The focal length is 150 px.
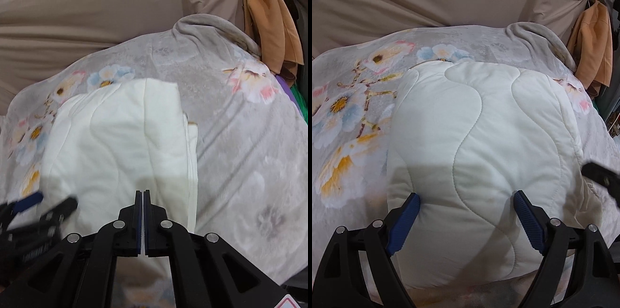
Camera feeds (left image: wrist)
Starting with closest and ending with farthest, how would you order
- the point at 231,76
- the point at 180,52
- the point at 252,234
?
the point at 252,234, the point at 231,76, the point at 180,52

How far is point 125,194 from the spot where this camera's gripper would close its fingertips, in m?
0.025

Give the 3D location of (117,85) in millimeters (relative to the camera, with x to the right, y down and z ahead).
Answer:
(-52, -101, 195)

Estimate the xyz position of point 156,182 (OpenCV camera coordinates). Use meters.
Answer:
(0.002, 0.028, 0.143)

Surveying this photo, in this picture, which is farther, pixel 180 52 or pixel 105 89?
pixel 180 52

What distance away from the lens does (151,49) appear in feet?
1.439

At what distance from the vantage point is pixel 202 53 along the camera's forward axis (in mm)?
392

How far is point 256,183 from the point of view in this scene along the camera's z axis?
8.02 inches

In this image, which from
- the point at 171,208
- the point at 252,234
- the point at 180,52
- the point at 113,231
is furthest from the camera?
the point at 180,52

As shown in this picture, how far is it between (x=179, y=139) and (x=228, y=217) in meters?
0.146

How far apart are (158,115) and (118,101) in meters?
0.057

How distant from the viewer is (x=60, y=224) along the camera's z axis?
4.13 inches

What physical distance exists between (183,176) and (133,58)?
0.473 meters

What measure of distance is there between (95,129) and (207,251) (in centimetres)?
16.6

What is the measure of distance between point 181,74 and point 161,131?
12.01 inches

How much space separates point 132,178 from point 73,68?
0.638 m

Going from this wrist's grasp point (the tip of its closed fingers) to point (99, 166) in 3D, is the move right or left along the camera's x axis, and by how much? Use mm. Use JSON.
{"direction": "left", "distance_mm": 51}

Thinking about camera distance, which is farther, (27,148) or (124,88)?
(27,148)

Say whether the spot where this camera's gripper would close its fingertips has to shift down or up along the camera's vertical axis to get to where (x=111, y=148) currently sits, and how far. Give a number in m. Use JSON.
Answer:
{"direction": "up", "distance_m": 0.046}

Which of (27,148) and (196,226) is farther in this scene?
(27,148)

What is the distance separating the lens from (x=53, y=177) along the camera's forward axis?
0.156 metres

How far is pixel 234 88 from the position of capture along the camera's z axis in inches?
12.32

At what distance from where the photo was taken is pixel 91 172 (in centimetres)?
15.1

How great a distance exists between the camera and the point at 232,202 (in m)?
0.200

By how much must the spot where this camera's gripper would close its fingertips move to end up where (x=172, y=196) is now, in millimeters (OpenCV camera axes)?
(26, 0, 10)

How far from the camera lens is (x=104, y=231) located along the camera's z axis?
67 mm

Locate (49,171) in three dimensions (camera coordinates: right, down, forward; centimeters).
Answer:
(-13.9, 2.3, 16.0)
